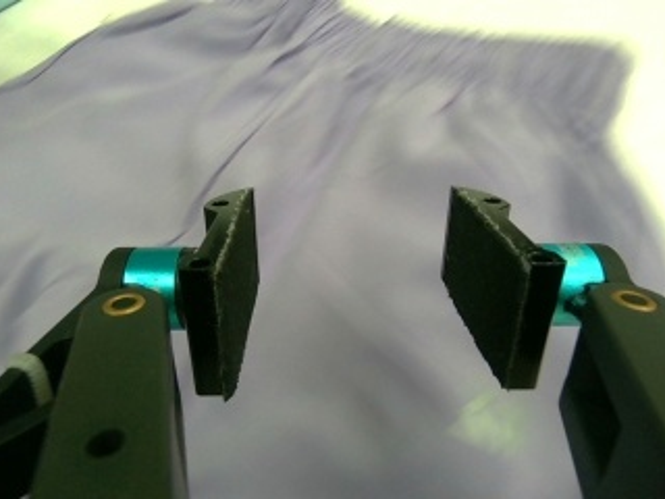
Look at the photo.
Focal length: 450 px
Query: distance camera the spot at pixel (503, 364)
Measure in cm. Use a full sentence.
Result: The distance from the camera to the spot at pixel (503, 364) is 8.1 cm.
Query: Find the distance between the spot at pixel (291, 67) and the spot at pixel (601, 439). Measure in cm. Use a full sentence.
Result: The direct distance between the spot at pixel (291, 67) and the spot at pixel (601, 439) works out to 26.2 cm.
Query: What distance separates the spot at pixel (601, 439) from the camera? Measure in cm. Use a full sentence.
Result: Measured from the camera, the spot at pixel (601, 439) is 6.6 cm away.
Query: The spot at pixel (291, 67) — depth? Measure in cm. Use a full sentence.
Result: In camera coordinates, the spot at pixel (291, 67) has a depth of 27.8 cm.
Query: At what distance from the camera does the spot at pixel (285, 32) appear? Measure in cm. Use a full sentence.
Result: The camera is separated from the spot at pixel (285, 32) by 30.3 cm.
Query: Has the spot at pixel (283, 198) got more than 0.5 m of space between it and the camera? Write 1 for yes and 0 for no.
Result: 0
